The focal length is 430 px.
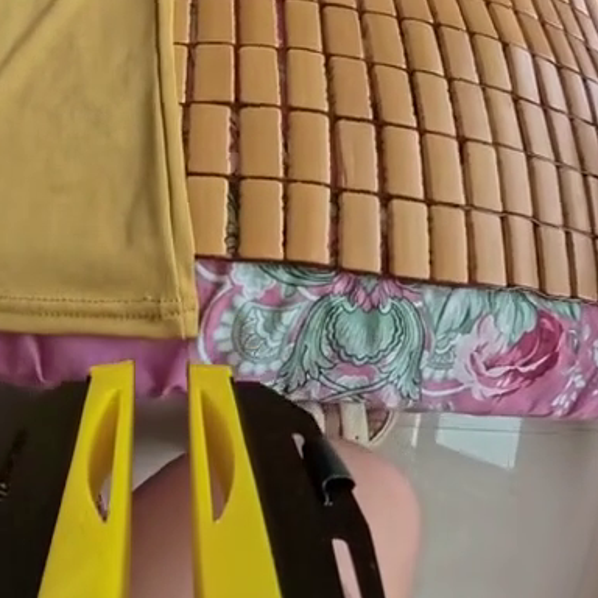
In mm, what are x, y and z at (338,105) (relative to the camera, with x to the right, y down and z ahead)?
(27, -108, 240)

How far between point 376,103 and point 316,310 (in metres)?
0.126

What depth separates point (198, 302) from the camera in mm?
217

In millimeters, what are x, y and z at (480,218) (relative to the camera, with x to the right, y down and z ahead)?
(105, -47, 248)

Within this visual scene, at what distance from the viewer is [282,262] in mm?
221

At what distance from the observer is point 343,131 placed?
238 millimetres

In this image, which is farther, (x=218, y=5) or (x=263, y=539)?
(x=218, y=5)

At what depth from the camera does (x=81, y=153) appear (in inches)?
8.12

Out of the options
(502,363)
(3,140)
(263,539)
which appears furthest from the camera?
(502,363)

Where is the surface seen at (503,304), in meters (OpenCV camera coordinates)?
(0.120, 0.000, 0.250)

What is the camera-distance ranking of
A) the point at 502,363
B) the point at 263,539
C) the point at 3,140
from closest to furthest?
the point at 263,539, the point at 3,140, the point at 502,363

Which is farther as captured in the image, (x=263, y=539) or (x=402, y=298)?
(x=402, y=298)

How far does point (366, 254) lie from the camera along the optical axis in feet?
0.754

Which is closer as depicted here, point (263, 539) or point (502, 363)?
point (263, 539)

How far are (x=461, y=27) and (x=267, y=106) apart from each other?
161 mm

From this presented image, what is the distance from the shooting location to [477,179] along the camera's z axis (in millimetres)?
253

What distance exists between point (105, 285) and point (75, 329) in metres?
0.027

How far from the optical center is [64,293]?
19.6 cm

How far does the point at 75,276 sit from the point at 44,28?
0.168 meters

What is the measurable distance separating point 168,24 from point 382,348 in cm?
22.1

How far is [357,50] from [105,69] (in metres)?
0.148

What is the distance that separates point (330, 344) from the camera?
9.32 inches

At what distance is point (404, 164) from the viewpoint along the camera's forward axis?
24.3cm
